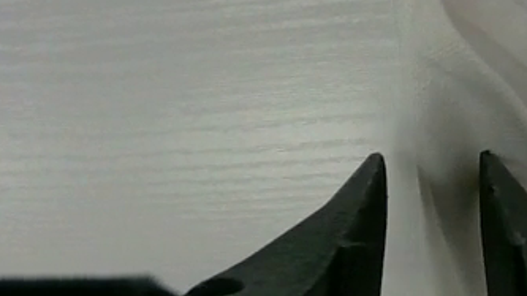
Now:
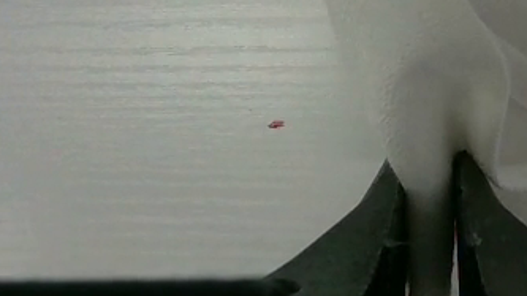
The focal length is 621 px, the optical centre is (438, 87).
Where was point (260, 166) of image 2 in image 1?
hidden
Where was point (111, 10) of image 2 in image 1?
[231, 115]
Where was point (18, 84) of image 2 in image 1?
[152, 184]
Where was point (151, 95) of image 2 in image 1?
[264, 188]
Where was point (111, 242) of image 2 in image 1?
out of view
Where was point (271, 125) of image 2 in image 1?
hidden
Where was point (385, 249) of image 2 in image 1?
on the gripper
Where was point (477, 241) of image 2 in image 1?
on the gripper
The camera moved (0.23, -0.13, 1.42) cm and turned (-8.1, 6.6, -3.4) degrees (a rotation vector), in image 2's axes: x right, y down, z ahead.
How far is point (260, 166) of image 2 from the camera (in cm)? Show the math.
Same point in image 1: hidden, so can't triangulate
Estimated depth ≈ 15.3 cm
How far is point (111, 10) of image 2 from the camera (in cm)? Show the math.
Same point in image 1: (231, 115)
Lens distortion: small
Corrected for the turn = (231, 115) rotated by (8.1, -6.6, 3.4) degrees = (148, 11)
Shift in x = 148 - 111 = 37 px
Pixels from centre = 148 - 438 = -290 px
Depth = (focal length × move right - pixels from centre × move ahead) / shift = (621 × 0.23 - (-290) × 1.42) / 37 = (142.83 - (-411.8)) / 37 = 554.63 / 37 = 15.0 cm
